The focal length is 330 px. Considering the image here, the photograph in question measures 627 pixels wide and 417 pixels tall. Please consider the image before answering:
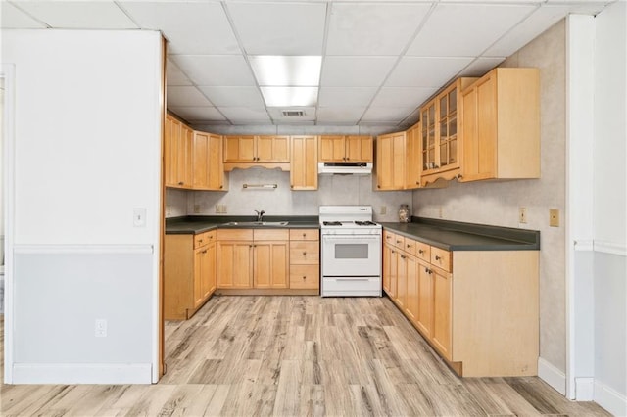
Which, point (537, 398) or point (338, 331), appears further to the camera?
point (338, 331)

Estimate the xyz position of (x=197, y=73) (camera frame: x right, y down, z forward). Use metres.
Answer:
(-1.07, -1.24, 3.01)

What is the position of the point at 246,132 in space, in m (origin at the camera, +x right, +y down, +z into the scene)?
(-1.03, -1.17, 5.02)

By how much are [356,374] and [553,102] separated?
2392mm

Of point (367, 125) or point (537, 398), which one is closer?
point (537, 398)

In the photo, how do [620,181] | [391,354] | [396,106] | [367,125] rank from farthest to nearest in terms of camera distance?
[367,125]
[396,106]
[391,354]
[620,181]

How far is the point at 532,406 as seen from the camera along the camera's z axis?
2.05m

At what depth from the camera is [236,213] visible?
509 centimetres

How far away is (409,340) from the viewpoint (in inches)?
119

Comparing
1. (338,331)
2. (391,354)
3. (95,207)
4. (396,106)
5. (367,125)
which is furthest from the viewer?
(367,125)

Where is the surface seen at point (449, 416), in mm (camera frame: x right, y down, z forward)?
(814, 1249, 1959)

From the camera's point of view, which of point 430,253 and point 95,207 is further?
point 430,253

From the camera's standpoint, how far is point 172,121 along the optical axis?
3787 mm

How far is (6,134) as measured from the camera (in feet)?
7.54

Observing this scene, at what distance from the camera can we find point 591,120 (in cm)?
213

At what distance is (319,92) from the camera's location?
3.53m

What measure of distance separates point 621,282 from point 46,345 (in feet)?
12.5

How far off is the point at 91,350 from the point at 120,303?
391 millimetres

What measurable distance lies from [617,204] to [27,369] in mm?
4058

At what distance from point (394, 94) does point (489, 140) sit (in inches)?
55.6

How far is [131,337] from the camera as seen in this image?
7.69ft

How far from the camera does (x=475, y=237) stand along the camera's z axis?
2969 millimetres

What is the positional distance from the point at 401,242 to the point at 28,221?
10.8ft
